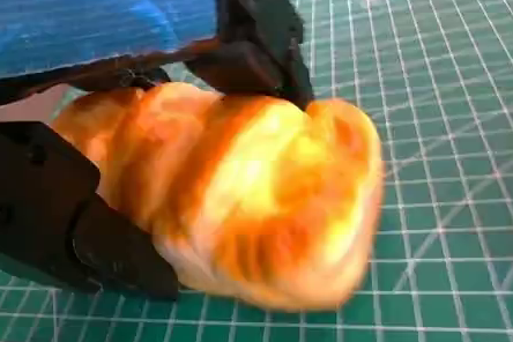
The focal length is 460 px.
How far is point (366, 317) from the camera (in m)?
0.115
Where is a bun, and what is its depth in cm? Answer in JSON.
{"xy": [254, 192], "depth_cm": 11.4}
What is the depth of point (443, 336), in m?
0.106
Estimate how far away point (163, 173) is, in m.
0.121
